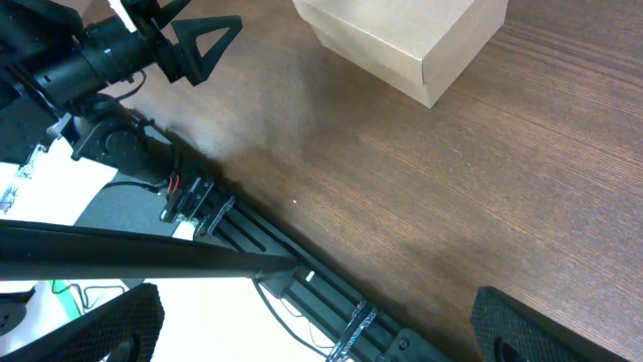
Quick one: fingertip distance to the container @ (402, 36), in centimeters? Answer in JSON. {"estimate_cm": 29.0}
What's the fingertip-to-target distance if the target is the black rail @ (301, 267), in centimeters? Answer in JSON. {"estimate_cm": 29.4}
